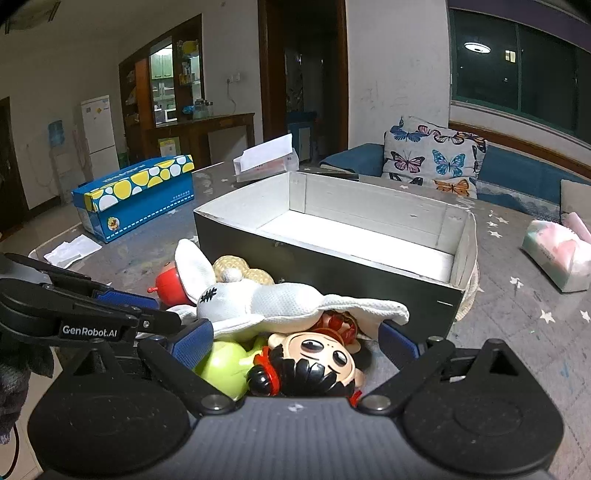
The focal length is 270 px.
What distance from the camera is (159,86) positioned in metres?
3.346

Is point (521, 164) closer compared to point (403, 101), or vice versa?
point (521, 164)

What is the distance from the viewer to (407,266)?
0.310 m

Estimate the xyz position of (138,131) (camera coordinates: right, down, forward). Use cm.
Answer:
(-241.5, -192.3, 340.8)

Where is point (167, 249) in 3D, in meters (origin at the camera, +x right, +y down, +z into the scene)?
(-0.185, -0.009, 0.369)

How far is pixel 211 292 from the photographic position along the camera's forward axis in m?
0.197

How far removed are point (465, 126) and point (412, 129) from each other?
2.080 ft

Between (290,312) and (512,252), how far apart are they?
15.10 inches

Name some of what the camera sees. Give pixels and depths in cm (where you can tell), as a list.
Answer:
- yellow-green toy (225, 366): 15.6 cm
- tissue pack (558, 255)
- white plush rabbit (266, 301): 17.6 cm

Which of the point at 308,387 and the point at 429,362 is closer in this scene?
the point at 429,362

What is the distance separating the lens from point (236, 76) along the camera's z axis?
7.548 feet

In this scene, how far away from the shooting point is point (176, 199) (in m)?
0.507

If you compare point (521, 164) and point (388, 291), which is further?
point (521, 164)

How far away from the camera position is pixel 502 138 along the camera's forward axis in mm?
1533

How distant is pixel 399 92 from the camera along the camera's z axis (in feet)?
5.499

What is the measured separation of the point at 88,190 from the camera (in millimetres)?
387

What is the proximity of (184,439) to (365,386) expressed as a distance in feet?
0.564

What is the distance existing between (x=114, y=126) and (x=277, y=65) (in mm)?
3044
